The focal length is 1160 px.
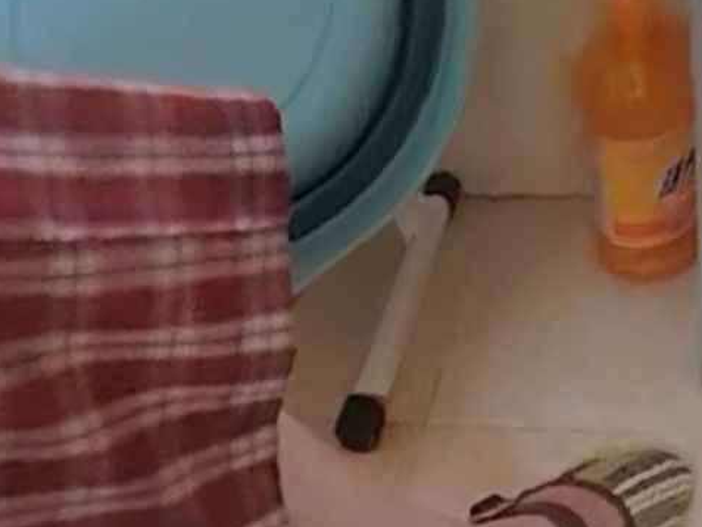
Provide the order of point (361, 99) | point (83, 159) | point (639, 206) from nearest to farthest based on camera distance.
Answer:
point (83, 159) < point (361, 99) < point (639, 206)

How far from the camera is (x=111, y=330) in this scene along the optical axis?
446 mm

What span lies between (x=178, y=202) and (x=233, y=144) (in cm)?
3.2

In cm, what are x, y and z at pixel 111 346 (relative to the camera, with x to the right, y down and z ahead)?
(-8.6, 3.1, 45.3)

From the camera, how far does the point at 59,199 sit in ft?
1.413

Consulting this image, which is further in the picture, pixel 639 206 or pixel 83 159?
pixel 639 206

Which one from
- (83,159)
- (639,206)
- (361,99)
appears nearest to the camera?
(83,159)

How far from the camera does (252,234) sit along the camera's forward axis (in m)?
0.465

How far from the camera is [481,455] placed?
0.812 metres

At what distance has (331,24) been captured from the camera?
770mm

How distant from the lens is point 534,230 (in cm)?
99.6

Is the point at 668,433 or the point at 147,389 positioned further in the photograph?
the point at 668,433

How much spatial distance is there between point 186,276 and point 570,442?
0.424 meters

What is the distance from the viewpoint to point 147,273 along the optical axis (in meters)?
0.443

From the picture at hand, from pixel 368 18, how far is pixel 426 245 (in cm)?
26.5

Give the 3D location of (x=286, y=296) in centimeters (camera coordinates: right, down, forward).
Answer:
(-2.4, 1.3, 47.1)

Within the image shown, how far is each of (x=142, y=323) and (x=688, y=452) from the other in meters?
0.456

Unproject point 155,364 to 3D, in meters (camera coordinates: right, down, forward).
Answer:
(-0.072, 0.038, 0.463)

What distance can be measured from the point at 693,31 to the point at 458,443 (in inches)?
13.16

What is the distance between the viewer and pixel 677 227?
34.72 inches

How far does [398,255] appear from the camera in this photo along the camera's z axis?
969 millimetres

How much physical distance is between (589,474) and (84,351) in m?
0.383
